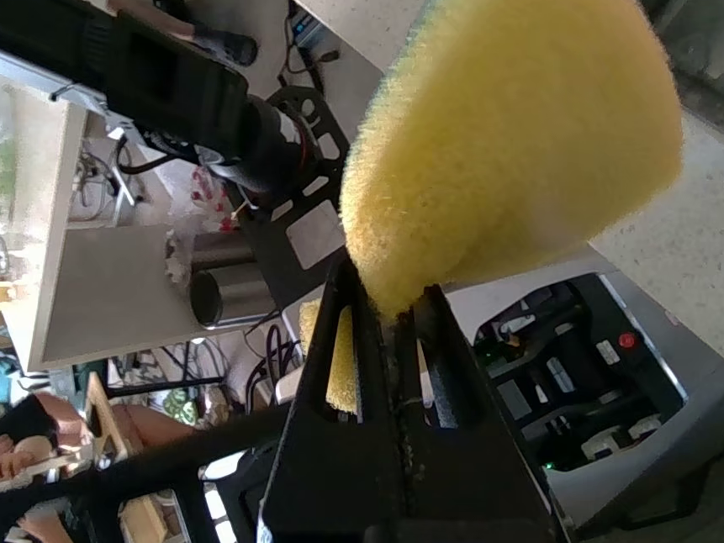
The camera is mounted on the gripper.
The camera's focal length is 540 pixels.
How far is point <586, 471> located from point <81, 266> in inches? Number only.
62.2

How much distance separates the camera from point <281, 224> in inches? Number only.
23.2

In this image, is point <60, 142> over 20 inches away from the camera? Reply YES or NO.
YES

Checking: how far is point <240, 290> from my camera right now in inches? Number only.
65.2

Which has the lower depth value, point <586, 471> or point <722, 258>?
point <722, 258>

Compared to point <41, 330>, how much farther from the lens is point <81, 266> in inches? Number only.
10.9

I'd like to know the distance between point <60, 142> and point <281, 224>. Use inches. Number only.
34.5

